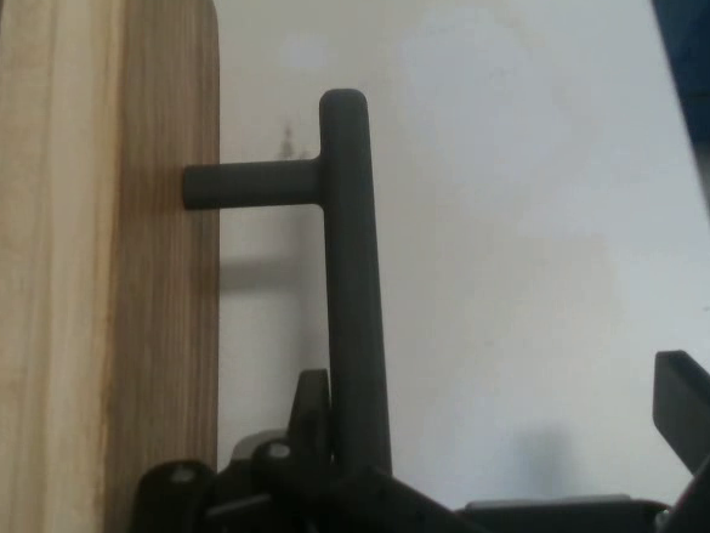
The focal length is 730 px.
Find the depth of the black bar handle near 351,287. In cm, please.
Approximately 19.1 cm.
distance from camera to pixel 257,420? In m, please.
Approximately 0.258 m.
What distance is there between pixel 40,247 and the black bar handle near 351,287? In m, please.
Just about 0.081 m.
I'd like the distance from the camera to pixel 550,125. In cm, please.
28.9 cm.
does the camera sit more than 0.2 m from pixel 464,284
yes
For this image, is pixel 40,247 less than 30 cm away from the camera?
yes
